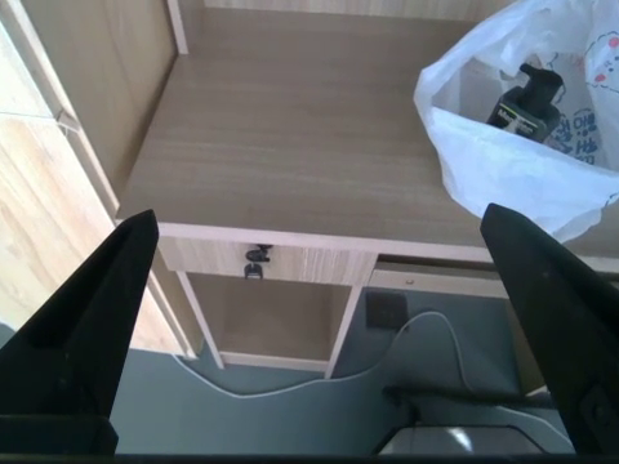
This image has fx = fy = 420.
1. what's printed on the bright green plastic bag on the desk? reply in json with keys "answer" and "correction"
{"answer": "blue writing and a cartoon-like drawing", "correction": "the bag is white, not bright green"}
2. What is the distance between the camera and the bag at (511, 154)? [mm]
448 millimeters
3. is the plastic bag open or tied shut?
open
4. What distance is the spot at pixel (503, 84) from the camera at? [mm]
646 millimeters
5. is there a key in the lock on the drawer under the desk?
yes, it looks like it
